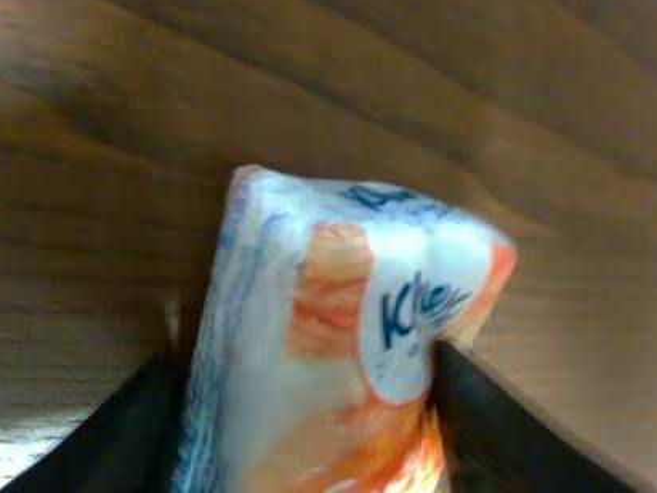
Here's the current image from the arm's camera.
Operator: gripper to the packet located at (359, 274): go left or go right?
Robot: Right, that's it.
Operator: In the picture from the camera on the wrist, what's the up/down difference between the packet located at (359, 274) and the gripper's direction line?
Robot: 3.2 cm up.
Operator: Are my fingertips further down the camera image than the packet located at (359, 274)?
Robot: Yes.
